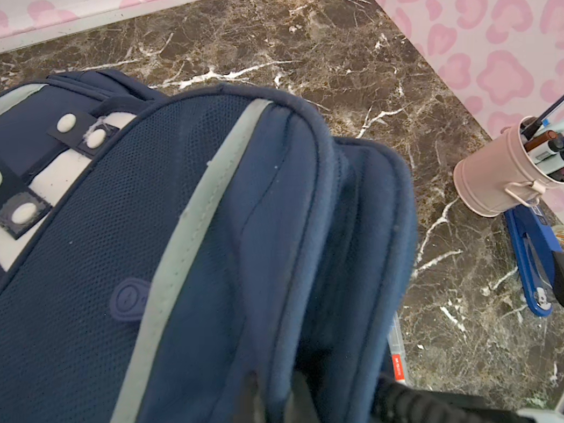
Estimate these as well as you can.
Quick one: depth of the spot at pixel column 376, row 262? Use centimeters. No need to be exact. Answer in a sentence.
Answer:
The spot at pixel column 376, row 262 sits 10 cm from the camera.
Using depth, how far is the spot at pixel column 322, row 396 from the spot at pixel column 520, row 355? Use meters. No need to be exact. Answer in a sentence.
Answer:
The distance from the spot at pixel column 322, row 396 to the spot at pixel column 520, row 355 is 0.51 m.
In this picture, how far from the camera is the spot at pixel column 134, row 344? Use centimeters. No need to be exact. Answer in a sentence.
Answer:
The range from the camera to the spot at pixel column 134, row 344 is 14 cm.
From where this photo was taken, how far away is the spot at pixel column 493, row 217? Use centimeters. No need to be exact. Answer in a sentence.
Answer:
The camera is separated from the spot at pixel column 493, row 217 by 56 cm.
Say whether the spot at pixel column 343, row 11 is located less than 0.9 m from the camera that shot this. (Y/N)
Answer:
Y.
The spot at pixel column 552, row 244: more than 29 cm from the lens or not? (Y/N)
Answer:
Y.
